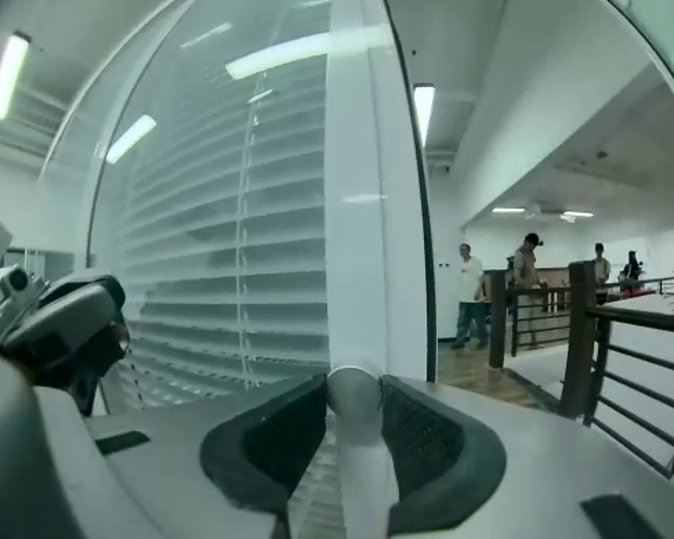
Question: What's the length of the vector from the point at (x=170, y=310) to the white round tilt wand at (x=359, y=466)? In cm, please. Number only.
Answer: 21.9

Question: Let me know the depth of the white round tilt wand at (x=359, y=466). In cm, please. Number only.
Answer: 10.3

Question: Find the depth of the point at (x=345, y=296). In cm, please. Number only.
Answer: 11.1

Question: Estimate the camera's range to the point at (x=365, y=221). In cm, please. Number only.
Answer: 11.1

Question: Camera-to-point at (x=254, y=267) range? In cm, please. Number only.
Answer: 16.1

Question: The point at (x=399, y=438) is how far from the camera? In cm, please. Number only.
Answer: 7.5

